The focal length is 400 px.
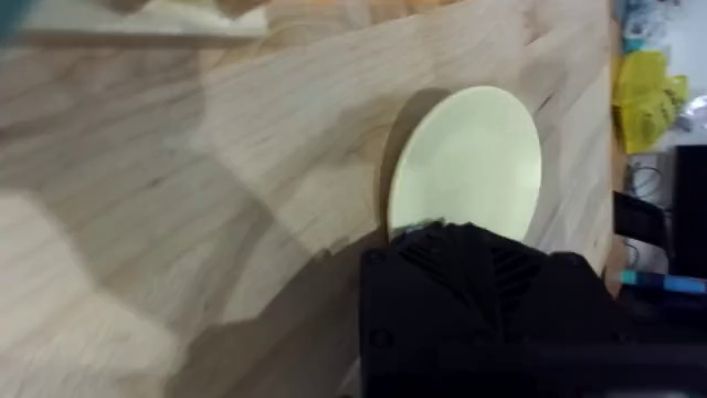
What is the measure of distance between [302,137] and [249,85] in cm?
2.7

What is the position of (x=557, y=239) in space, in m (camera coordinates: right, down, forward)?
(0.222, 0.039, 0.431)

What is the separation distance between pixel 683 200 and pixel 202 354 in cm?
218.5

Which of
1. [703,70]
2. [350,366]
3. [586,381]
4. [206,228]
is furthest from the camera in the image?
[703,70]

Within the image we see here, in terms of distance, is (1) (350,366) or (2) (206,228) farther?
(1) (350,366)

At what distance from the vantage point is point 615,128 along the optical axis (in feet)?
5.325

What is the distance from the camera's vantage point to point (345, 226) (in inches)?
6.66

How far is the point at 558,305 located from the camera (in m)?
0.138

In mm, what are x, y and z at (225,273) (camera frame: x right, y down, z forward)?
(-39, 22, 127)

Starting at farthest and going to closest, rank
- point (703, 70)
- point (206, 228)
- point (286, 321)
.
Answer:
point (703, 70) > point (286, 321) > point (206, 228)

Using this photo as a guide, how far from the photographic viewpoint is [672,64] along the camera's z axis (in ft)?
5.611

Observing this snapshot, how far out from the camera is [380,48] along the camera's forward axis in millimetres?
182

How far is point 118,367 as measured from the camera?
10.4cm

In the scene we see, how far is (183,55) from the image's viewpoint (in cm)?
11.4

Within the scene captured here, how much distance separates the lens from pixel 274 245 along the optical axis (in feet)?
0.462

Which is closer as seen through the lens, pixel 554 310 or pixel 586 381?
pixel 586 381

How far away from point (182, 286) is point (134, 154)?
0.039 m

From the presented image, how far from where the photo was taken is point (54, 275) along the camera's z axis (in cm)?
9.2

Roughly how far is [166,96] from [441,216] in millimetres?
133

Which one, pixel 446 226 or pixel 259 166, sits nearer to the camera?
pixel 259 166

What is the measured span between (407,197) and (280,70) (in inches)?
3.31

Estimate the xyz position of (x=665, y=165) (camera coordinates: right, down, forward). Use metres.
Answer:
(1.429, -0.171, 1.822)

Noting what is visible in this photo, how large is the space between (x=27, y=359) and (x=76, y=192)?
0.125ft
